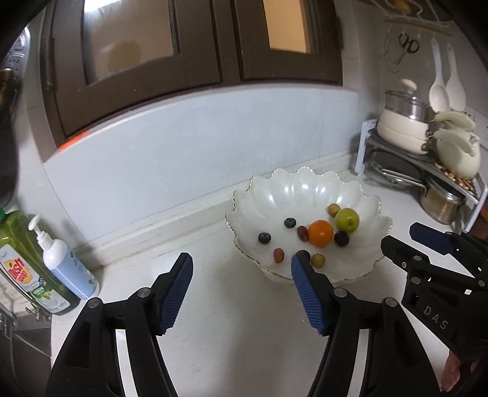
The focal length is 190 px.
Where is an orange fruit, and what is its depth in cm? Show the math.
Position in the image: (321, 232)
Endpoints: (320, 219), (321, 247)
Size in pixels = sqrt((321 - 320)^2 + (247 - 219)^2) = 28 px
True size: about 4.6 cm
Distance = focal length * true size / size in pixels = 190 * 4.6 / 28 = 31.2 cm
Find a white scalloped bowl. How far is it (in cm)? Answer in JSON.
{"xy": [302, 194], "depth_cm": 39.4}
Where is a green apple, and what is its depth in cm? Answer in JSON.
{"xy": [346, 218], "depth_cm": 29.0}
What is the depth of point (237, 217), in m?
0.317
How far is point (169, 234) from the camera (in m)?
0.354
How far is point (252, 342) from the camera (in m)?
0.198
